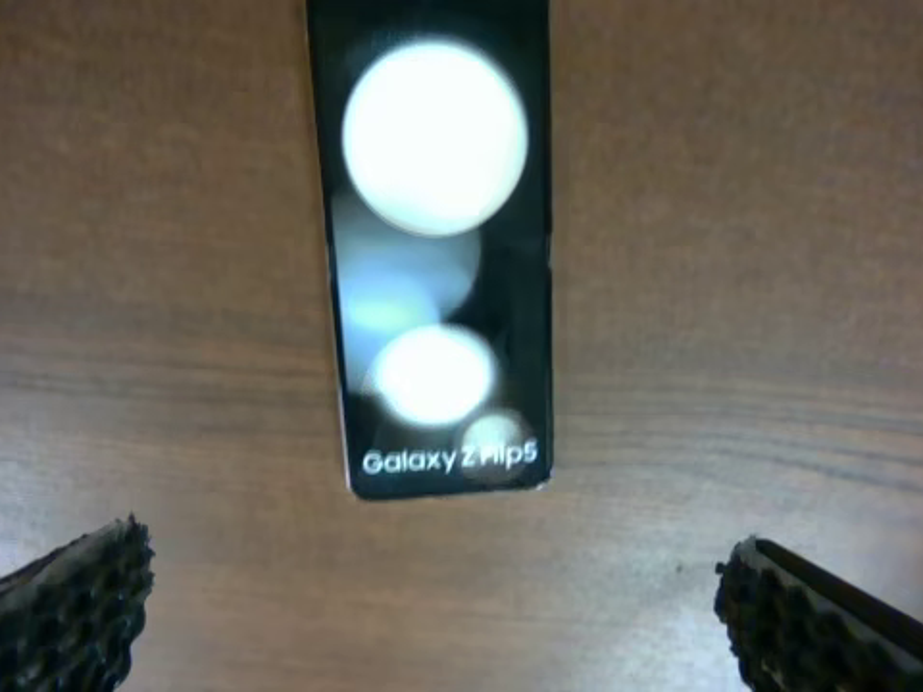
The phone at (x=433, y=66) lies at roughly 0.184m from the camera.
Aiming the tool tip at the phone without moving forward requires 0.004m to the left and 0.066m up.
